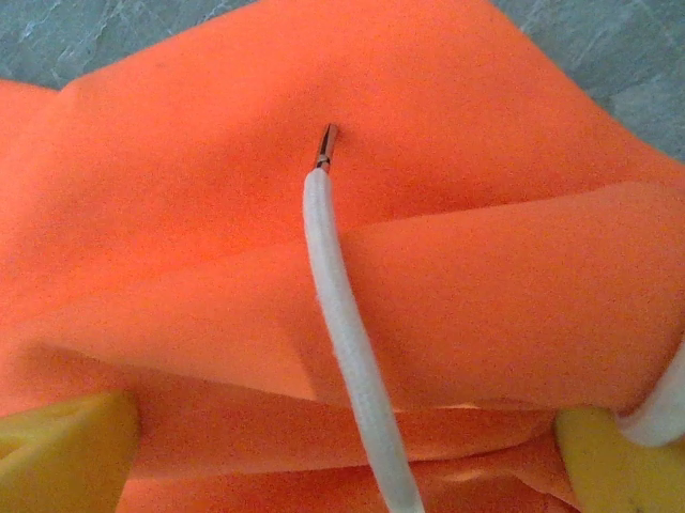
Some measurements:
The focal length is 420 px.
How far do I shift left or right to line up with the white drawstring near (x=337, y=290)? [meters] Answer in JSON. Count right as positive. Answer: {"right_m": -0.002}
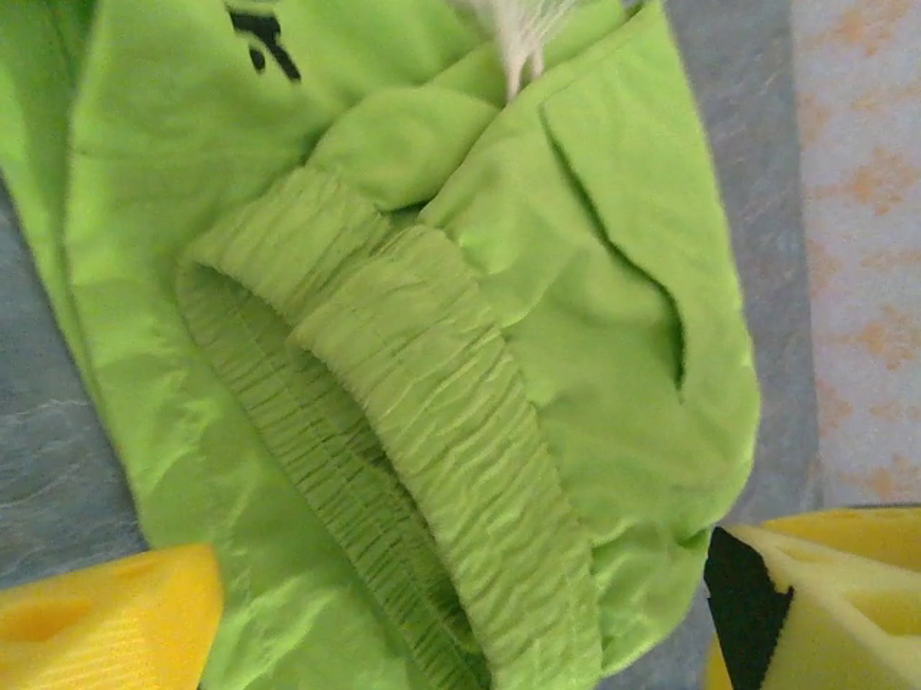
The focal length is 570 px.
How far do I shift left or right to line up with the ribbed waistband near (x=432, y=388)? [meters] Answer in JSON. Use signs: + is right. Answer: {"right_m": -0.007}
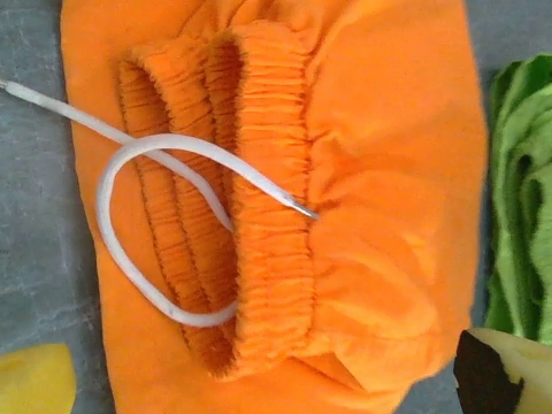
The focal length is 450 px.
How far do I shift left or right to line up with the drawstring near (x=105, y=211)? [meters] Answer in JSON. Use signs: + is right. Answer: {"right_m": -0.062}
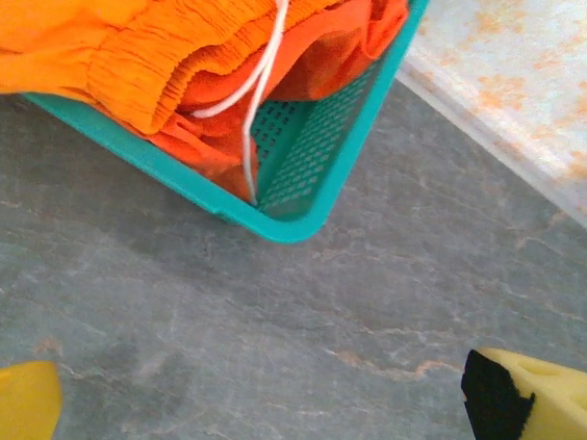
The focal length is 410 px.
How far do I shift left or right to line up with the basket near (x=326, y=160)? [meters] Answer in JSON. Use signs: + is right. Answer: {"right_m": 0.047}
